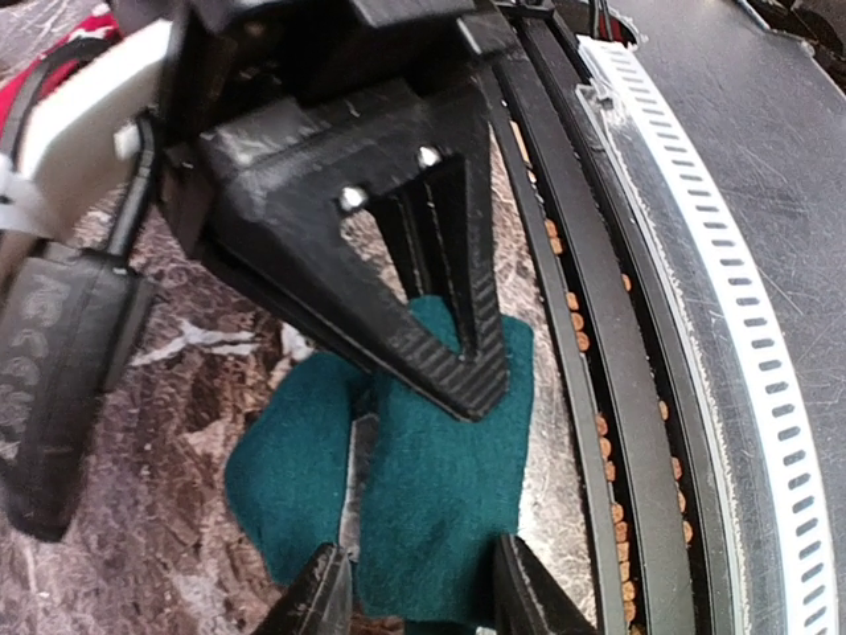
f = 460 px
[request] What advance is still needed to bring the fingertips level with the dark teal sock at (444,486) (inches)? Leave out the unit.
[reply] 0.5
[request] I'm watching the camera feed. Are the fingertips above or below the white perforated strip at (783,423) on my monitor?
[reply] below
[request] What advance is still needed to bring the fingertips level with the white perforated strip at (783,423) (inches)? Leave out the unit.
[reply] 2.2
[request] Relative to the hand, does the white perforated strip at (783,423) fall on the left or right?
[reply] right
